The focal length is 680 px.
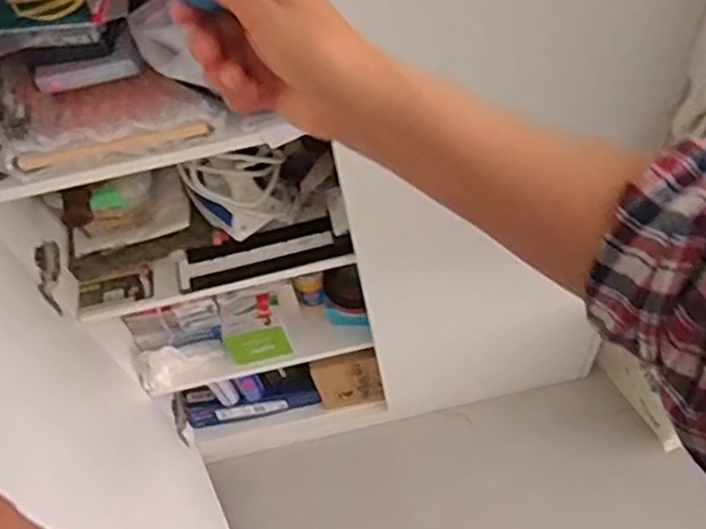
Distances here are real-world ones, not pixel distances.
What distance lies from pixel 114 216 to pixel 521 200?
2.598 feet

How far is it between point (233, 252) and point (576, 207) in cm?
77.0

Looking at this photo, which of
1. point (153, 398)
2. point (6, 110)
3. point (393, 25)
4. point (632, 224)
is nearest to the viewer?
point (632, 224)

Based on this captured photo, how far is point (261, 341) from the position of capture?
1184 mm

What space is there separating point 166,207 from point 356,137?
29.74 inches

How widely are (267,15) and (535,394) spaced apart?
1.345m

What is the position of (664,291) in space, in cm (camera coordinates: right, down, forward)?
(14.4, 1.3, 31.0)

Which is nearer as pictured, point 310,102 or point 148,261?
point 310,102

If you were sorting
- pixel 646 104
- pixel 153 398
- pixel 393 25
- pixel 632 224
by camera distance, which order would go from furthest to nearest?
pixel 153 398, pixel 393 25, pixel 646 104, pixel 632 224

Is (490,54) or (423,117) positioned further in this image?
(490,54)

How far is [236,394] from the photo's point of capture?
140.9 centimetres

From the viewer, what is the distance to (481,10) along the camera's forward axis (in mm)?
927

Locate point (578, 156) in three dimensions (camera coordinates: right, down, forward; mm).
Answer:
(110, -53, 329)

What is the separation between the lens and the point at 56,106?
0.772m

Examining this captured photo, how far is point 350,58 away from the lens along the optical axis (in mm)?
326

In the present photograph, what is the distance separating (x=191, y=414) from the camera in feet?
4.612

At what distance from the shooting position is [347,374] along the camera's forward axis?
136.2cm

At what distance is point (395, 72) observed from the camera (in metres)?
0.324

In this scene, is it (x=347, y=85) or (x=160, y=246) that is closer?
(x=347, y=85)

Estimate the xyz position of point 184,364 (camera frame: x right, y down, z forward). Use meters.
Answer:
(-0.304, 0.181, 1.223)

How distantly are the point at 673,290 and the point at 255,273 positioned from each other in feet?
2.566

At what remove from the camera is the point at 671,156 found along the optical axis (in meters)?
0.311

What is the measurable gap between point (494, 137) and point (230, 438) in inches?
49.36
